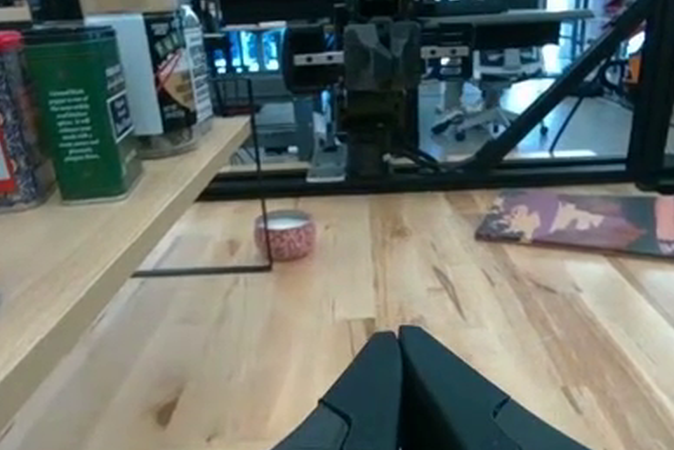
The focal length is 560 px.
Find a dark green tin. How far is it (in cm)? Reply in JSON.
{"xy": [75, 70], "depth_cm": 25.4}
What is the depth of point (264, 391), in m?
0.377
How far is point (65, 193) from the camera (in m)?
0.276
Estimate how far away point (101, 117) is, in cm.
26.6
